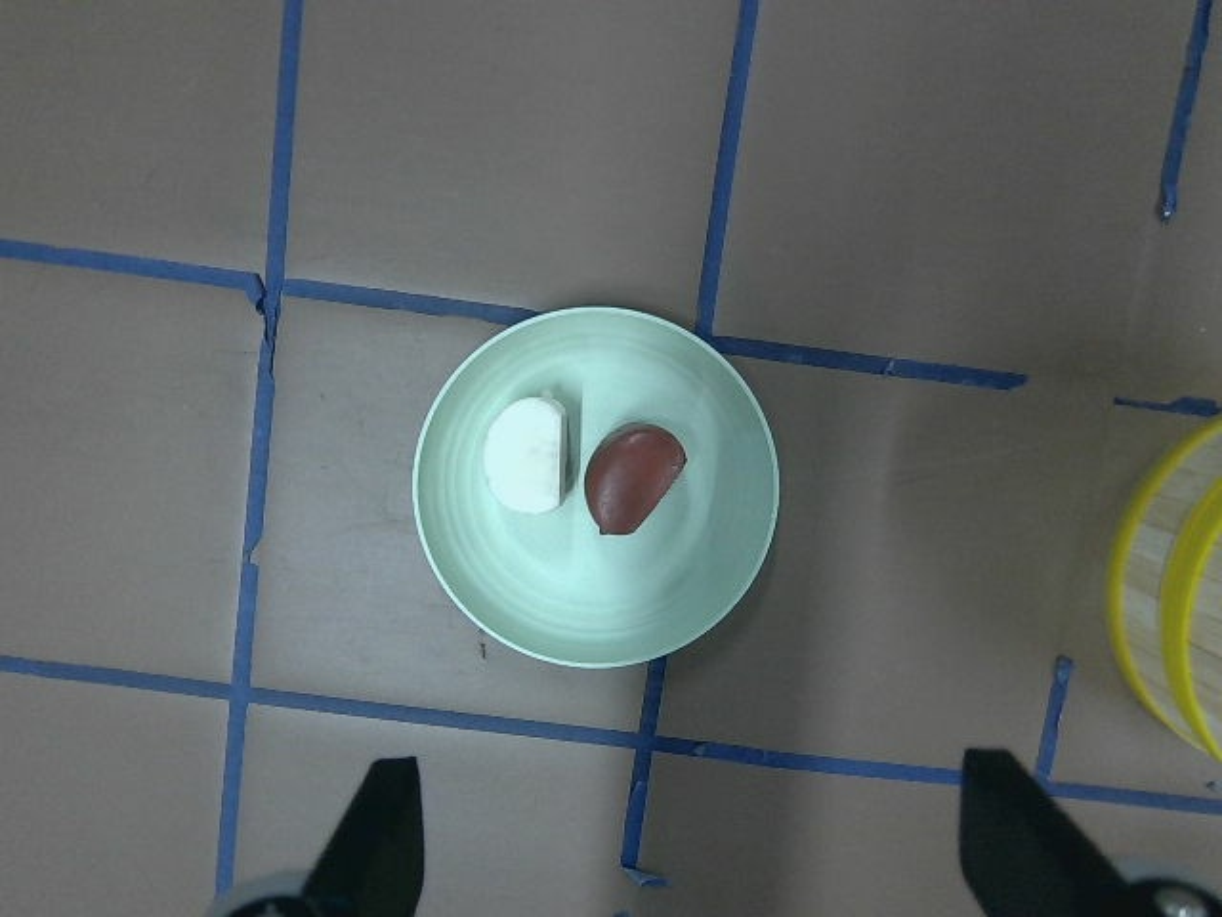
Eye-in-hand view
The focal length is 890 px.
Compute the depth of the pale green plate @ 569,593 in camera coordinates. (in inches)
20.2 in.
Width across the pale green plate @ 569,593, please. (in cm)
20.0 cm.
